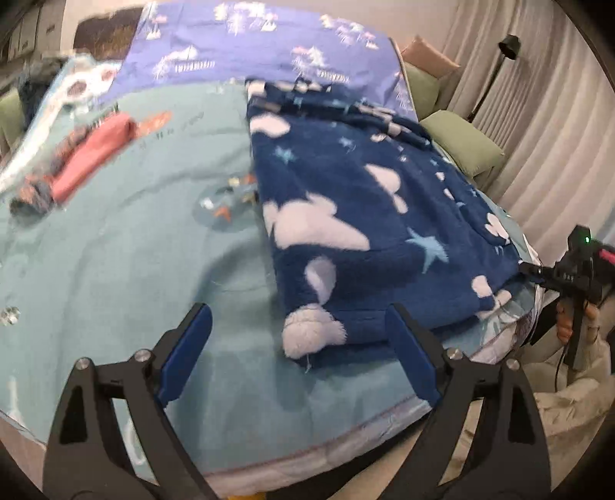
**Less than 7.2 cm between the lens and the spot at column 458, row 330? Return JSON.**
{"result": false}

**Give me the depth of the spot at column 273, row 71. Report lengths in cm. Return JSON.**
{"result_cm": 74.5}

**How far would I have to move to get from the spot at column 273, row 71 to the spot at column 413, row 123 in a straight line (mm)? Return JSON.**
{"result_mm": 625}

